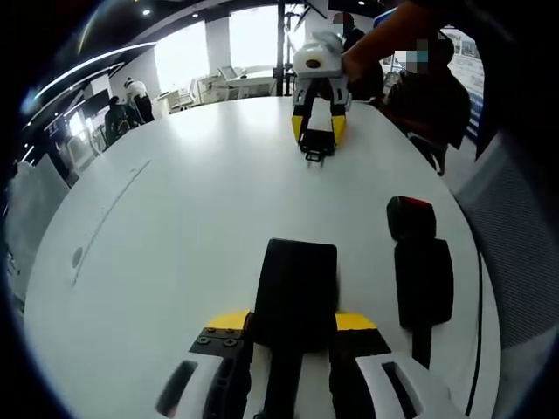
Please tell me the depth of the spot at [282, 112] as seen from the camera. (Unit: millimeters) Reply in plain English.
The depth of the spot at [282, 112] is 410mm.
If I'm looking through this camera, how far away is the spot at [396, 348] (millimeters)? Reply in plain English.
The camera is separated from the spot at [396, 348] by 99mm.
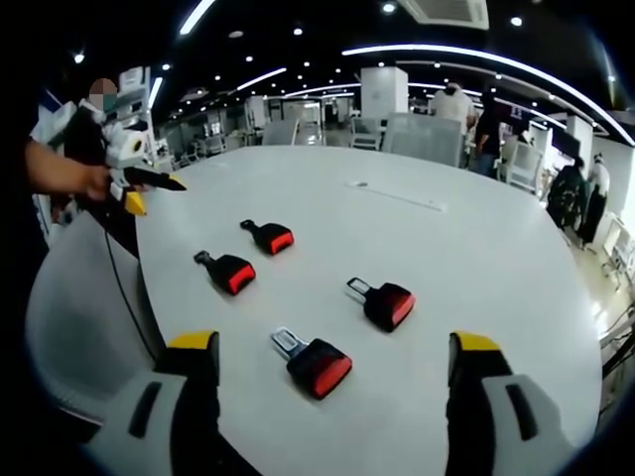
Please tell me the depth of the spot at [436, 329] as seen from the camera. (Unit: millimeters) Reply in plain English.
The depth of the spot at [436, 329] is 210mm.
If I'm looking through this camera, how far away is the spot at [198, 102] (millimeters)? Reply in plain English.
The camera is separated from the spot at [198, 102] by 4506mm.
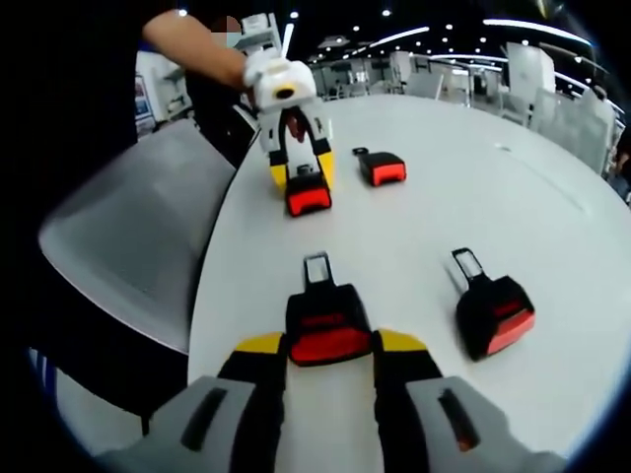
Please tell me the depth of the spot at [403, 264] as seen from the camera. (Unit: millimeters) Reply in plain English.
The depth of the spot at [403, 264] is 163mm.
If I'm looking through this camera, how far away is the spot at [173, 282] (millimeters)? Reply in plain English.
The camera is separated from the spot at [173, 282] by 175mm.
